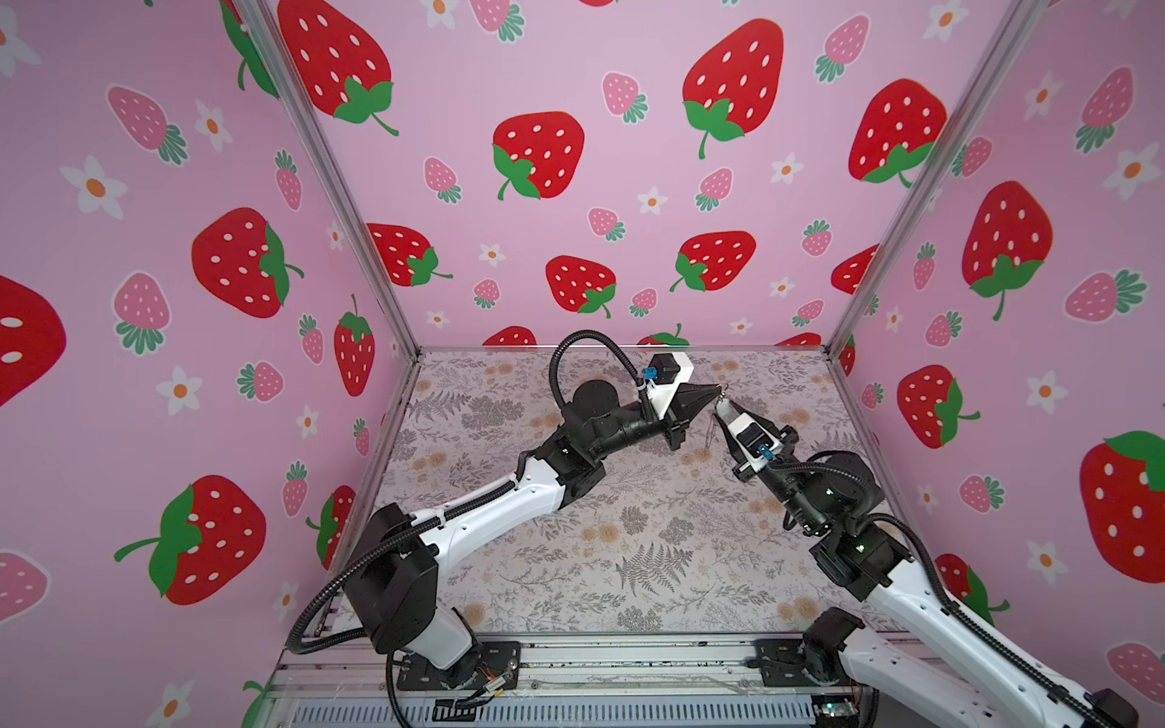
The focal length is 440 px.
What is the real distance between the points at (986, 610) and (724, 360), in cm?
73.3
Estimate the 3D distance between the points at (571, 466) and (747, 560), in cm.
49.7
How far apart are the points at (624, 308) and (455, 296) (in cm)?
43.7
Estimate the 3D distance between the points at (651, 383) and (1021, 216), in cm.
68.4
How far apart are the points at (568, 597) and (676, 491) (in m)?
0.314
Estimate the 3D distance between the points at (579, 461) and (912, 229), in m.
0.921
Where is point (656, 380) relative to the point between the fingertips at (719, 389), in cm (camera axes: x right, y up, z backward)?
-10.3, 1.0, 8.8
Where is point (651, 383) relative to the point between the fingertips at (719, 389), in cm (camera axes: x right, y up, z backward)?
-10.8, 0.7, 8.4
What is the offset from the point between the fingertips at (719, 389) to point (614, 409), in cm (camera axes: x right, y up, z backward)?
-15.6, -2.6, 10.9
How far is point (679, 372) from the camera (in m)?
0.553
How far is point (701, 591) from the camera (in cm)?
83.6
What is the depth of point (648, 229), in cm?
100.3
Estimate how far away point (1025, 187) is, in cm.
70.9
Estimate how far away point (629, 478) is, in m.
0.989
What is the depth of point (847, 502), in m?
0.508
